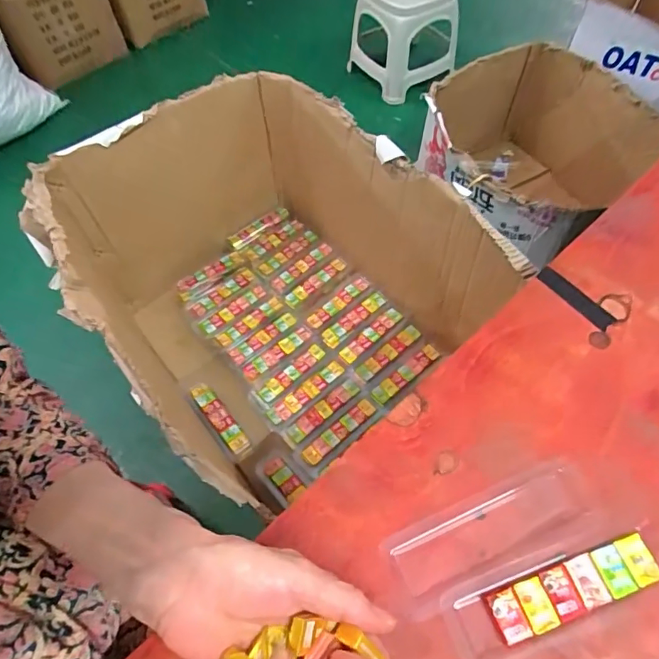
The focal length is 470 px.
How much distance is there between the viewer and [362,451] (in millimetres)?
323

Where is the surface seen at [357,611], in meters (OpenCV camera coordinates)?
(0.014, 0.141, 0.236)

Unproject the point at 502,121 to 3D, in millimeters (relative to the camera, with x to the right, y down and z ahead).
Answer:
(526, -634, 1437)

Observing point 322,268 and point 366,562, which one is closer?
point 366,562

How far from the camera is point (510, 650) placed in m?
0.262

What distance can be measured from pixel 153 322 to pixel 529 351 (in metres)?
0.710

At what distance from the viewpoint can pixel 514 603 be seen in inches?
10.60

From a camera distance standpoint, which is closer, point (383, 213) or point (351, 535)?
point (351, 535)

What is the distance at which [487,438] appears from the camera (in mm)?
324

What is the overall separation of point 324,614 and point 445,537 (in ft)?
0.304

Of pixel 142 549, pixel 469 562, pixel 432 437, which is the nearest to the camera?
pixel 142 549

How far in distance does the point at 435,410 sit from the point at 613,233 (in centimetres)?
23.3

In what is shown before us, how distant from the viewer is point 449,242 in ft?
1.934

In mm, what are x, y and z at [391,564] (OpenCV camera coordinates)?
(37, 142, 284)

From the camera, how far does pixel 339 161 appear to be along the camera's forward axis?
70.8 centimetres

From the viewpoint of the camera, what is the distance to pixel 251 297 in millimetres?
799

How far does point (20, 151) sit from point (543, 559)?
6.173ft

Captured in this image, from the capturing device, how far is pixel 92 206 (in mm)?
676

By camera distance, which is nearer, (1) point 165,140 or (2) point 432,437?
(2) point 432,437

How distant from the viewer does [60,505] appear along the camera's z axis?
27.9 cm

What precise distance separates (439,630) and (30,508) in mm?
253

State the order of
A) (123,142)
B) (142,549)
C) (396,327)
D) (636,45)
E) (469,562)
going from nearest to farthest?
(142,549) → (469,562) → (123,142) → (396,327) → (636,45)

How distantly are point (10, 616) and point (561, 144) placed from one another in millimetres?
1571
